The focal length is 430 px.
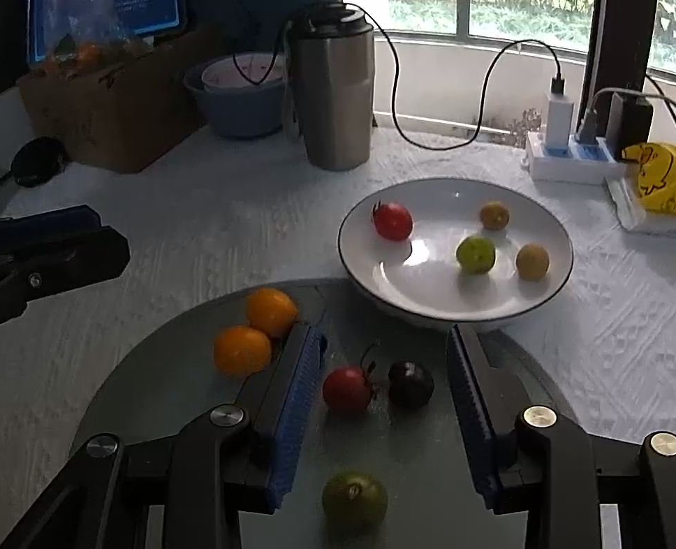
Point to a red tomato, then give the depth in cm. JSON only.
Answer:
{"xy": [346, 389], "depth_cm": 23.1}

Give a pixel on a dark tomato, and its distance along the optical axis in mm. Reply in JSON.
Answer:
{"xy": [410, 383], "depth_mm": 230}

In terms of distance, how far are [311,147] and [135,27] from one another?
33.1 cm

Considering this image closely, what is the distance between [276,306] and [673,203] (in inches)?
13.67

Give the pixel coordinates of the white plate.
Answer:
(527,302)

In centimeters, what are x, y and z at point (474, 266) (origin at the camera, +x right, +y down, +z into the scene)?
(9.6, -0.5, 29.4)

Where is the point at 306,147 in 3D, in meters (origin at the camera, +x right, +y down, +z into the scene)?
(-0.036, -0.139, 0.458)

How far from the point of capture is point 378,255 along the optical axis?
1.099 ft

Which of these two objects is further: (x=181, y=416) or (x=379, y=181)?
(x=379, y=181)

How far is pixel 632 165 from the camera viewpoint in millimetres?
363

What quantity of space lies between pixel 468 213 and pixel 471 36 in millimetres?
1665

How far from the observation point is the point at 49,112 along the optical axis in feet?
1.560

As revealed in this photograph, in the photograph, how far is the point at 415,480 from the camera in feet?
0.684

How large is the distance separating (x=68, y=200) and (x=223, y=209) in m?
0.225

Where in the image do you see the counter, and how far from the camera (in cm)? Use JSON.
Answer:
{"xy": [221, 218], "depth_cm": 40.4}

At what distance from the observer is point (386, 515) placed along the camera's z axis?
19.6 cm

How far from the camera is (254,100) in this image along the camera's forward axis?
461 mm

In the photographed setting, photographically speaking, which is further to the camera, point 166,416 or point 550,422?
point 166,416

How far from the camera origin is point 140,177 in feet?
1.557

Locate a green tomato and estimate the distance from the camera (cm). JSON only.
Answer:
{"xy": [353, 497], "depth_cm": 18.1}

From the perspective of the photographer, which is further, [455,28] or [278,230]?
[455,28]

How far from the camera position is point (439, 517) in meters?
0.191
